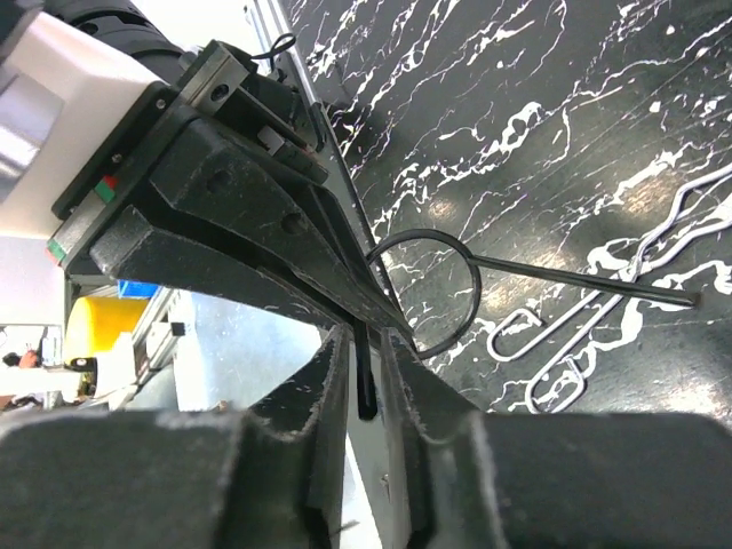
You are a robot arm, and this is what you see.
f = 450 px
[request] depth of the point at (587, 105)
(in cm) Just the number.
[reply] 31.8
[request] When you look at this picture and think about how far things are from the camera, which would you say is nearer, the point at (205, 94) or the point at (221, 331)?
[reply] point at (205, 94)
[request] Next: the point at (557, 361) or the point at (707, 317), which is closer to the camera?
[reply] point at (707, 317)
